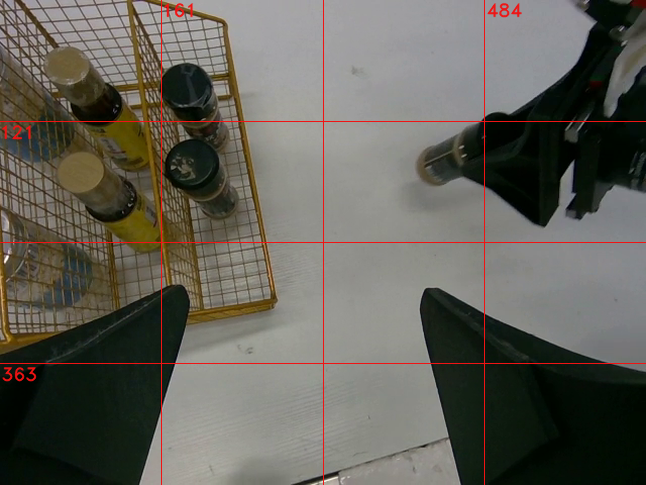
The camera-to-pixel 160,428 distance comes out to 39 cm.
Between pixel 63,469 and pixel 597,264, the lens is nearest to pixel 63,469.
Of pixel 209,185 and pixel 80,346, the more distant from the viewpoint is pixel 209,185.
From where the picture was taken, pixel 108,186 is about 25 cm away.
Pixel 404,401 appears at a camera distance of 42 cm.
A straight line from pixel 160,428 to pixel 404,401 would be 25 cm long.
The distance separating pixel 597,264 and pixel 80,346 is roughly 55 cm.
